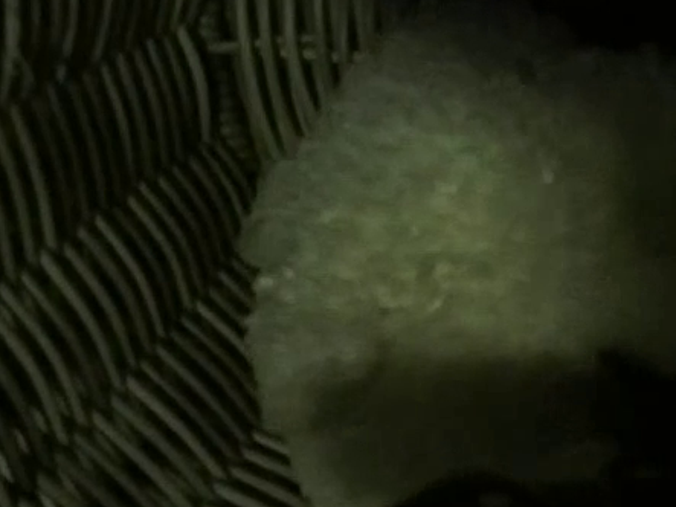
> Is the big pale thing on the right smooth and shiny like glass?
No, its surface looks soft and fuzzy.
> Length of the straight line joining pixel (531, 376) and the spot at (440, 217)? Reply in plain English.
The Euclidean distance from pixel (531, 376) to the spot at (440, 217) measures 2.5 centimeters.
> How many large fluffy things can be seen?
Just one.
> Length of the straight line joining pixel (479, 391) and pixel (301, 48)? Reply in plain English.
The estimated distance from pixel (301, 48) to pixel (479, 391) is 11.0 centimeters.
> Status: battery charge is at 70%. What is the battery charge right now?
70%
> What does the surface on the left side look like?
It is a dim, woven-looking surface with rows of curved ribs.
